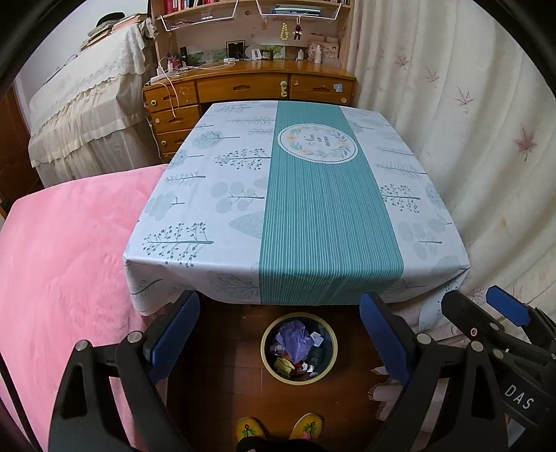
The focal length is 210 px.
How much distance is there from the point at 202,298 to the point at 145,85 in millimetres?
1240

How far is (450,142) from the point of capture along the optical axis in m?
0.366

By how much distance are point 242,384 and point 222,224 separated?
2.364ft

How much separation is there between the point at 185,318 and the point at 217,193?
1.052ft

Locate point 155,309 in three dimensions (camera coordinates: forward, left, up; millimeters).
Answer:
(392, 264, -161)

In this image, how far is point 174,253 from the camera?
308 millimetres

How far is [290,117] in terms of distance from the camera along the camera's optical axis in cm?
58.7

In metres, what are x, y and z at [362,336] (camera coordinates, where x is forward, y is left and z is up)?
(0.814, -0.375, -0.441)

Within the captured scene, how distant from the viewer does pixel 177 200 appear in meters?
0.376

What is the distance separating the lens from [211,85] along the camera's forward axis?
34.88 inches

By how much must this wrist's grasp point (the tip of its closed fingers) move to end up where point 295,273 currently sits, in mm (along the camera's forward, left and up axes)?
(170, -26, -19)

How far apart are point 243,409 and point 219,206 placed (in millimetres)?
797

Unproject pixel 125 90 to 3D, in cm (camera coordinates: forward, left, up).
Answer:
(79.6, 88.8, 84.5)

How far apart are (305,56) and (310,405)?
1.945 metres

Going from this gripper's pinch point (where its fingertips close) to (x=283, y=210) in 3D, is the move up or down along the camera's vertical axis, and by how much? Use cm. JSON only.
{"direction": "up", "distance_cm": 7.6}

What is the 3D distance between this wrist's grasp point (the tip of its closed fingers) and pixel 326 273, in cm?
18.5

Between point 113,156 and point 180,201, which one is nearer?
point 180,201

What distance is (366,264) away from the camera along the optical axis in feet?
0.996

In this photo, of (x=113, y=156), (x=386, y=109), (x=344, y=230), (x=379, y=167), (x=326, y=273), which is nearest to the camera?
(x=326, y=273)

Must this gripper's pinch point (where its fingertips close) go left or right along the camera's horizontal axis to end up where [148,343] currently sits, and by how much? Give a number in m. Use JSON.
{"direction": "left", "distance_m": 0.050}

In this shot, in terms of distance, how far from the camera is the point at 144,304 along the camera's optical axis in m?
0.367

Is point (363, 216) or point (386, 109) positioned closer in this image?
point (363, 216)

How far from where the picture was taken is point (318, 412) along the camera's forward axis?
0.630 meters

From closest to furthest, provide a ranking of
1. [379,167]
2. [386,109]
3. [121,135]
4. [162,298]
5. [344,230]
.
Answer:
[344,230]
[162,298]
[379,167]
[386,109]
[121,135]

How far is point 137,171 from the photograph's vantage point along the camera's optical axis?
0.634 meters

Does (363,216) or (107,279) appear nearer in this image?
(363,216)

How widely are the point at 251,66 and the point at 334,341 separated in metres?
1.324
